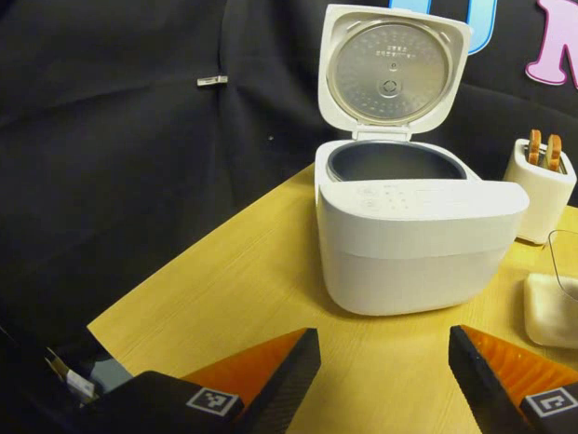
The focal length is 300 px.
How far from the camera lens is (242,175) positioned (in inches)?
39.21

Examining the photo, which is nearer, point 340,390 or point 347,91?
point 340,390

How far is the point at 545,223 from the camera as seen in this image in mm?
375

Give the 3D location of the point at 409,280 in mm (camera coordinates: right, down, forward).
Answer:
(118, 75, 276)

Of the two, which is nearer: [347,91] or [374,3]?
[347,91]

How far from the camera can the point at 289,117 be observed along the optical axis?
2.795 ft

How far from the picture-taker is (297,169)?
3.171ft

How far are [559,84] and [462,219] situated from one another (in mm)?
637

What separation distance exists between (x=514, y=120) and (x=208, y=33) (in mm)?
922

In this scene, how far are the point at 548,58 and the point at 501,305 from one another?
67.1cm

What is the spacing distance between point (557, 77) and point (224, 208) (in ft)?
3.727

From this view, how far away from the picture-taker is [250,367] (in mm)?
115

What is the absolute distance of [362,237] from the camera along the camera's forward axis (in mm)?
251

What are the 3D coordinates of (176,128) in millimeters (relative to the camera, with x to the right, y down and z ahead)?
(-354, -283, 815)

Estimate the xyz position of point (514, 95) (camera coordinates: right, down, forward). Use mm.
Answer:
(526, -343, 511)

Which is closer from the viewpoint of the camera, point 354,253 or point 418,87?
point 354,253

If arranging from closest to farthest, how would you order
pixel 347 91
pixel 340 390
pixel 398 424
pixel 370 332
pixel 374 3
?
1. pixel 398 424
2. pixel 340 390
3. pixel 370 332
4. pixel 347 91
5. pixel 374 3

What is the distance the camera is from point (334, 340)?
322 millimetres

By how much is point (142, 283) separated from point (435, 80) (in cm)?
59.1

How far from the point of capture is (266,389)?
0.317ft

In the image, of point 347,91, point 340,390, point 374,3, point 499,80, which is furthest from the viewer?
point 374,3

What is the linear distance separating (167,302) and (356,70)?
0.478 meters

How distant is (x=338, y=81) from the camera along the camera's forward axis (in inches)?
16.50
